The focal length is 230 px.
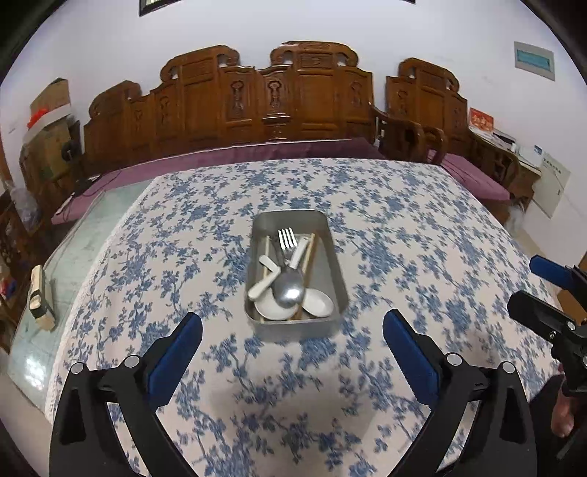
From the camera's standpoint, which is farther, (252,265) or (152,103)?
(152,103)

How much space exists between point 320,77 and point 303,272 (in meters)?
1.258

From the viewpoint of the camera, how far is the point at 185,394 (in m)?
0.209

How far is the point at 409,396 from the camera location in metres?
0.202

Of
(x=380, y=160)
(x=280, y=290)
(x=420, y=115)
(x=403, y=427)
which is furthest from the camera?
(x=420, y=115)

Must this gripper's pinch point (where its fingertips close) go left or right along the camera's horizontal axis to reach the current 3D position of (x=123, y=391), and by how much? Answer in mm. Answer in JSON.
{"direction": "left", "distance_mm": 56}

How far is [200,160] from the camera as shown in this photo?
1.055 metres

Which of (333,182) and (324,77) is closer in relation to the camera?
(333,182)

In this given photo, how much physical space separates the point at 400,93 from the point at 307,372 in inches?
61.33

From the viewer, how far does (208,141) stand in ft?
3.871

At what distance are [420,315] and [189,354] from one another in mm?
307

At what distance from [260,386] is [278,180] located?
49.4cm

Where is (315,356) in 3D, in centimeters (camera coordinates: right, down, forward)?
(2.7, 13.0, 25.3)

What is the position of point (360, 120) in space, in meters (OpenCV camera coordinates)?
(0.404, -0.780, 1.161)

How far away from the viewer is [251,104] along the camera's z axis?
3.605 feet

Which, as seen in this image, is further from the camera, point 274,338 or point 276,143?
point 276,143

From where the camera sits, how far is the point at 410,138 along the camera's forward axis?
78.5cm

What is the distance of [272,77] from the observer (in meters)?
1.025

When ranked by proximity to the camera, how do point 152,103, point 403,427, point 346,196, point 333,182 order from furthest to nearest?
point 152,103 → point 333,182 → point 346,196 → point 403,427

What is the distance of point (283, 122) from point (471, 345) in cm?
131.9

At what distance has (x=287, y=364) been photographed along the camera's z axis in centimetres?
24.6

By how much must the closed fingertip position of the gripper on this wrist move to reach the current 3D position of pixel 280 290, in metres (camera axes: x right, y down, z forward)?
(-0.017, 0.020, 0.171)

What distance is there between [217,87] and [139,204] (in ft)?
3.155

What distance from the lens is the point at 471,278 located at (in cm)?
32.4

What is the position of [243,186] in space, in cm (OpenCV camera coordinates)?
(-12.9, -16.5, 56.4)

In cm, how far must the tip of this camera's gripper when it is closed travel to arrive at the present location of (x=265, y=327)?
12.9

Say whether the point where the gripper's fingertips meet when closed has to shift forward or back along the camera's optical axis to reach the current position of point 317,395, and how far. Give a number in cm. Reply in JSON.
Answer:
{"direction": "forward", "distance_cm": 8.6}
